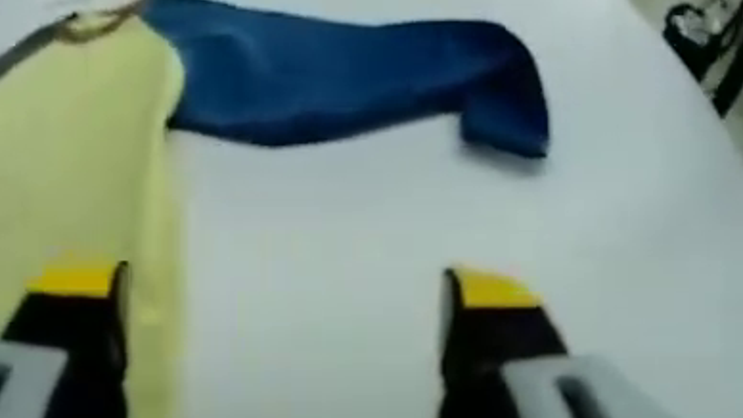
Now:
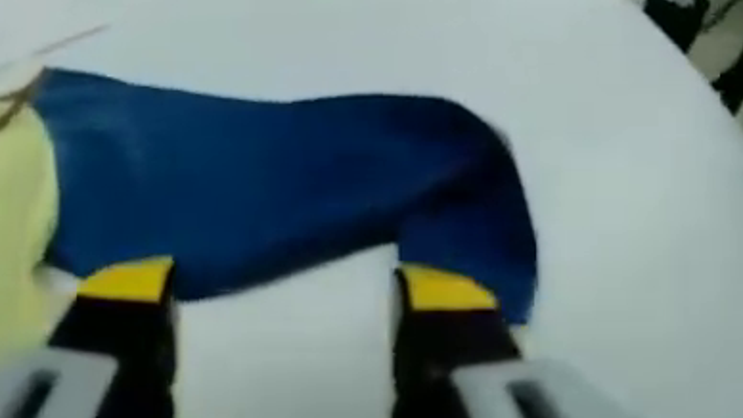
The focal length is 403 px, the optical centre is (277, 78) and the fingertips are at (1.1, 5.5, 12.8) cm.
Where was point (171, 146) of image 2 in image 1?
[284, 47]
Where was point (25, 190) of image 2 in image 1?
[143, 77]
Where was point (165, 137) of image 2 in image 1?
[278, 41]
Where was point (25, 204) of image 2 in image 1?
[146, 86]
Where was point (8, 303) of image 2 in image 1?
[126, 169]
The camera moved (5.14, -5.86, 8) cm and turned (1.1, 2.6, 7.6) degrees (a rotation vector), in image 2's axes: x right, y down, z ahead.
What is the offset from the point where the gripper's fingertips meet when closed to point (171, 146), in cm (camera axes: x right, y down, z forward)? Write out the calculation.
Same point in image 1: (284, 47)
Lens distortion: small
Corrected for the turn = (284, 47) rotated by (-1.1, -2.6, -7.6) degrees = (262, 55)
Disparity in x = 262 - 171 = 91 px
Pixels from centre = 262 - 277 = -15 px
Depth = (focal length · move right - pixels from centre · move ahead) / disparity = (403 · 5.14 - (-15) · 8) / 91 = (2071.42 - (-120)) / 91 = 2191.42 / 91 = 24.1 cm
Right of the camera ≈ -6.6 cm
Down from the camera ≈ 4.2 cm
From the fingertips = (right, down, depth) - fingertips = (-6.6, 4.2, 24.1) - (1.1, 5.5, 12.8) = (-7.7, -1.3, 11.3) cm
Between the fingers? no
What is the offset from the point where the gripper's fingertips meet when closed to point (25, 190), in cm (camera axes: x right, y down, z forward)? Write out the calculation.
Same point in image 1: (143, 77)
Lens distortion: too large to triangulate
Depth ≈ 22.9 cm
Right of the camera ≈ -17.2 cm
Down from the camera ≈ 7.7 cm
From the fingertips = (right, down, depth) - fingertips = (-17.2, 7.7, 22.9) - (1.1, 5.5, 12.8) = (-18.3, 2.2, 10.1) cm
Between the fingers? no
